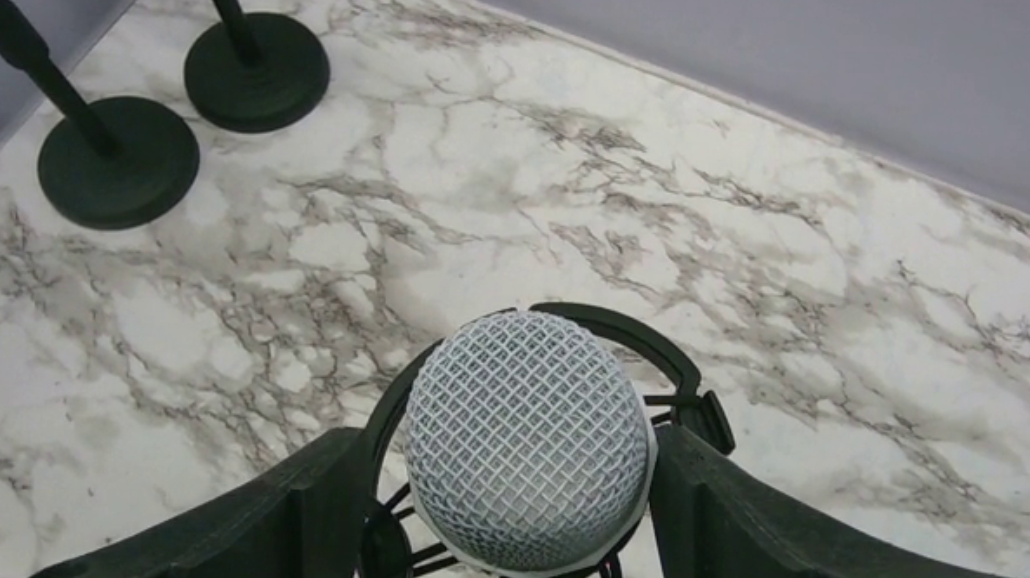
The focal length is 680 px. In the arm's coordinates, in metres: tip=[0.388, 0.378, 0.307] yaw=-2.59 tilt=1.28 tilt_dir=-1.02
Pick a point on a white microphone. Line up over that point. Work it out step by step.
White microphone: pixel (532, 445)
Where the gripper would land: (506, 444)
Gap right in the picture: about 0.005 m
Gap up in the picture: about -0.007 m
Picture right, in the arm's axes = (cos(yaw), sin(yaw)) = (cos(-2.59), sin(-2.59)) = (-0.852, -0.524)
Picture up, in the arm's axes = (-sin(yaw), cos(yaw)) = (0.524, -0.852)
Move = gap right * picture right + gap up * picture up = 0.005 * (-0.852, -0.524) + (-0.007) * (0.524, -0.852) = (-0.008, 0.003) m
New position = tip + move = (0.388, 0.378) + (-0.008, 0.003) = (0.380, 0.381) m
Distance to move = sqrt((-0.008)^2 + 0.003^2) = 0.009 m
Lined up before the move (within 0.02 m)? 0.009 < 0.02, so yes
